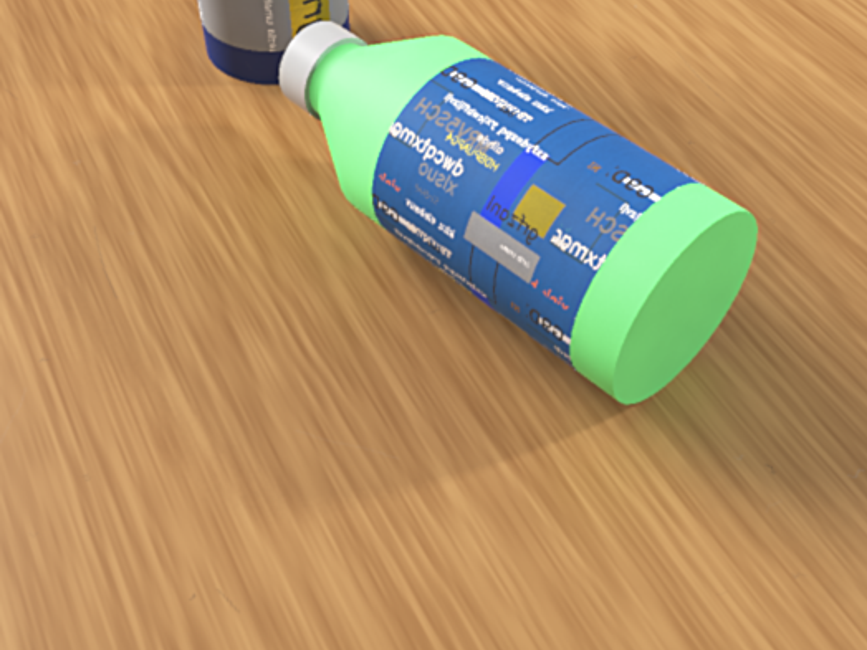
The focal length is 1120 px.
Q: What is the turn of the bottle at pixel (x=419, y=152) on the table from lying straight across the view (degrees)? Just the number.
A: 46
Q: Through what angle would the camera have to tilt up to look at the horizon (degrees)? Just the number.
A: 48
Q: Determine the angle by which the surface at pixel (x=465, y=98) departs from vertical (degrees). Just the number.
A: 78
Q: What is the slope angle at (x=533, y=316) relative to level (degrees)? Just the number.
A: 85
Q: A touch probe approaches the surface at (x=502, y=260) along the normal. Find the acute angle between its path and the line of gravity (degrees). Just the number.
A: 73
